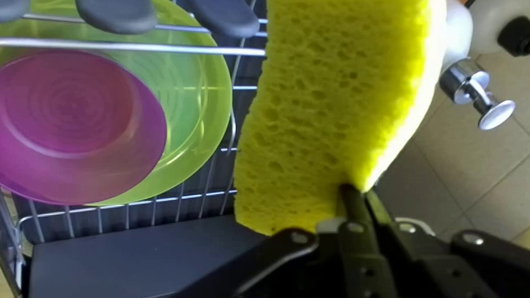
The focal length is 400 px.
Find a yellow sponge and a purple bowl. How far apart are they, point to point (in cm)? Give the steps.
Yellow sponge: pixel (335, 93), depth: about 14.6 cm
Purple bowl: pixel (68, 131), depth: about 31.0 cm
Gap in the image plane: about 18.6 cm
Depth gap = 31.0 - 14.6 = 16.4 cm
Distance = sqrt(gap in the image plane^2 + depth gap^2) = sqrt(18.6^2 + 16.4^2) = 24.8 cm
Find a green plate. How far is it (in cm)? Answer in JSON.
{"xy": [199, 109], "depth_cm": 36.7}
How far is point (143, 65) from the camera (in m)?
0.309
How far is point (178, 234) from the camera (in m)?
0.507
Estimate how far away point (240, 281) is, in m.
0.100
